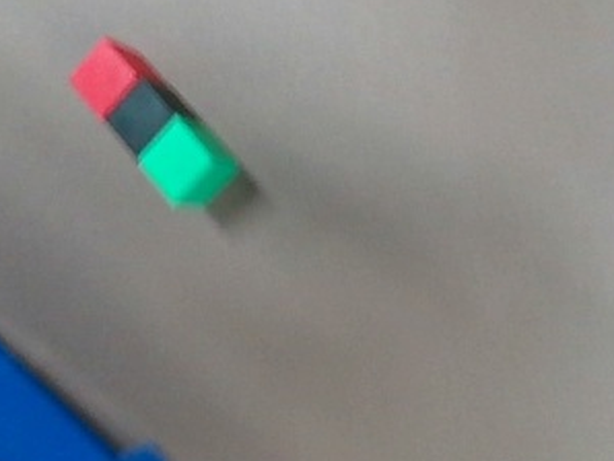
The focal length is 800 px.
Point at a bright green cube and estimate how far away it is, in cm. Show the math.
Location: (184, 159)
Edge pixels: (159, 136), (217, 194)
Apparent size = √((217 − 159)² + (194 − 136)²) = 82 px
Real size ≈ 4.6 cm
Distance from the camera = focal length × real size / apparent size = 800 × 4.6 / 82 = 44.9 cm
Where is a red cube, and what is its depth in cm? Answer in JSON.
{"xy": [116, 66], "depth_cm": 45.1}
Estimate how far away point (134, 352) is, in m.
0.48
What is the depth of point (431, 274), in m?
0.42
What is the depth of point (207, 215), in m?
0.47
